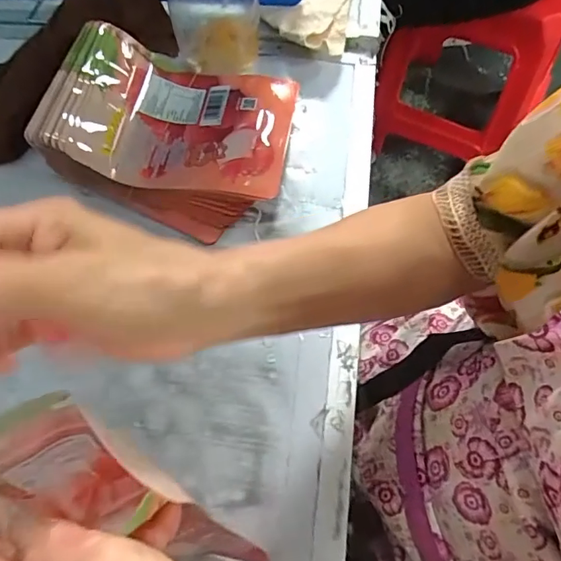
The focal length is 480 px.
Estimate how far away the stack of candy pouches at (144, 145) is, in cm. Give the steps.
Opposite edges: (56, 71), (282, 178)
Real size ≈ 26.1 cm
Size in the image = √((282 − 56)² + (178 − 71)²) = 250 px
Depth = focal length × real size / size in the image = 480 × 26.1 / 250 = 50.1 cm
